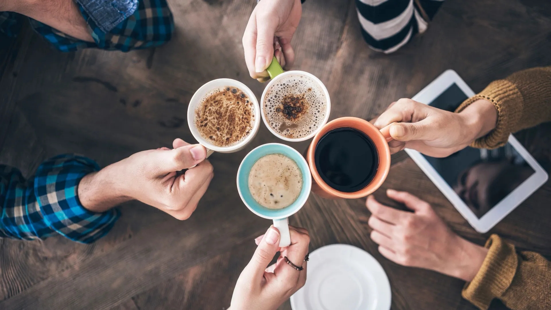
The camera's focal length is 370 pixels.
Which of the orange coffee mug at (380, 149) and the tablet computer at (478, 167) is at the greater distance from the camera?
The tablet computer

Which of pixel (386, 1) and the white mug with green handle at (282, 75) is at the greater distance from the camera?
Pixel (386, 1)

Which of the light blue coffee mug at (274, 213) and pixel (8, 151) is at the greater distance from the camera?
Pixel (8, 151)

